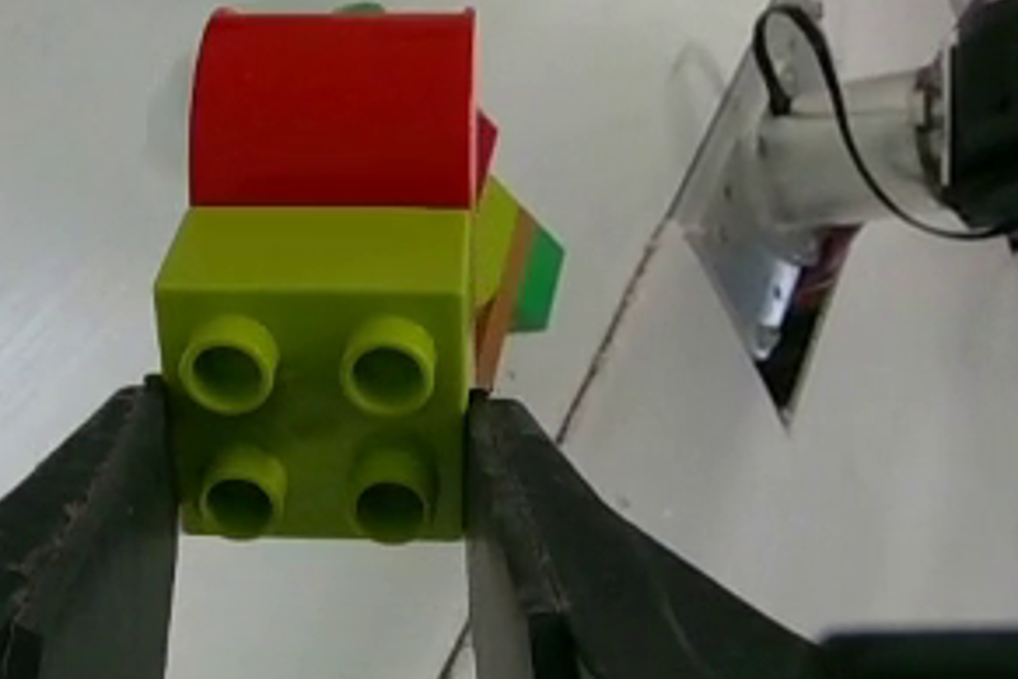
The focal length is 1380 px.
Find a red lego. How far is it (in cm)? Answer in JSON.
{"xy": [320, 113], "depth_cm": 15.5}
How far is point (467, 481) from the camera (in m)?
0.14
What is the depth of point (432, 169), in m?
0.15
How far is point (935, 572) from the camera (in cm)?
76.1
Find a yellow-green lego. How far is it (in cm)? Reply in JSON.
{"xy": [313, 323], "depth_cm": 13.8}
